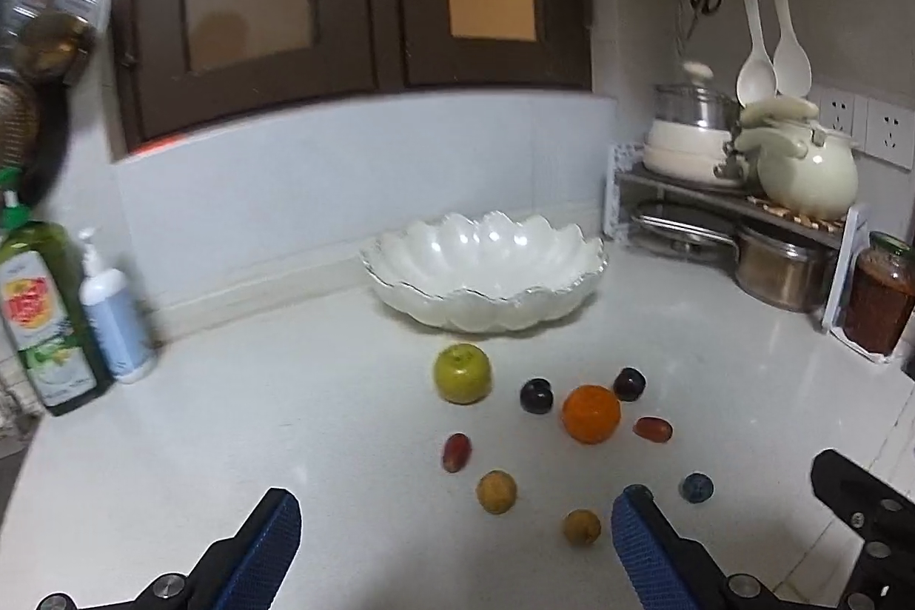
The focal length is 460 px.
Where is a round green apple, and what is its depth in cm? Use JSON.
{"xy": [462, 371], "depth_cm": 36.3}
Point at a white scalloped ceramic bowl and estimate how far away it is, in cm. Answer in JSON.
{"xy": [495, 274], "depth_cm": 60.0}
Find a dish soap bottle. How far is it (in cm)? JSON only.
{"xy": [109, 300], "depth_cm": 38.8}
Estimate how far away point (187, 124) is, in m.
0.47
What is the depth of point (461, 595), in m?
0.24
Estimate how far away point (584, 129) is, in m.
0.66
